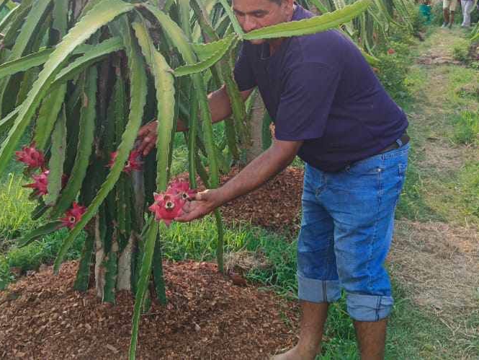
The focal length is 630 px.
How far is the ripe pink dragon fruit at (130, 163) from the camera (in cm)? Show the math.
Edges: (108, 162), (143, 160)
Actual span ≈ 10.3 cm
Apparent span = √((143 - 108)² + (162 - 160)²) = 35 px
Depth = focal length × actual span / apparent span = 630 × 10.3 / 35 = 185.4 cm
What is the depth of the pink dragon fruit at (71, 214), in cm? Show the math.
Edges: (81, 205), (64, 227)
Actual span ≈ 8.3 cm
Apparent span = √((81 - 64)² + (227 - 205)²) = 28 px
Depth = focal length × actual span / apparent span = 630 × 8.3 / 28 = 186.8 cm
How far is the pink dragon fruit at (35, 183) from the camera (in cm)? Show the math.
Edges: (41, 171), (40, 196)
Actual span ≈ 7.1 cm
Apparent span = √((41 - 40)² + (196 - 171)²) = 25 px
Depth = focal length × actual span / apparent span = 630 × 7.1 / 25 = 178.9 cm
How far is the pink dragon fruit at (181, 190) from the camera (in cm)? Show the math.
Edges: (170, 181), (195, 193)
Actual span ≈ 7.3 cm
Apparent span = √((195 - 170)² + (193 - 181)²) = 28 px
Depth = focal length × actual span / apparent span = 630 × 7.3 / 28 = 164.2 cm
